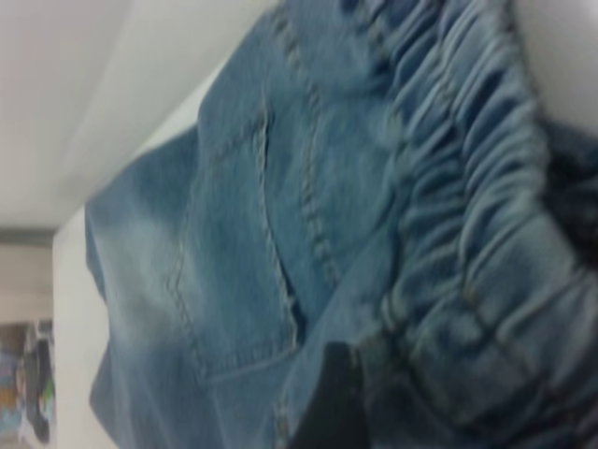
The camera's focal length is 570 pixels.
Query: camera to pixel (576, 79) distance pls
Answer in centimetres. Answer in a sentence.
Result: In camera coordinates, pixel (576, 79) has a depth of 13.7 cm.
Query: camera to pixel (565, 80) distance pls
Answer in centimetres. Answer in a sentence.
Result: In camera coordinates, pixel (565, 80) has a depth of 13.9 cm.
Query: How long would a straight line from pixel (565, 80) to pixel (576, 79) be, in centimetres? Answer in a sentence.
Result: Going straight from pixel (565, 80) to pixel (576, 79) covers 0.3 cm.
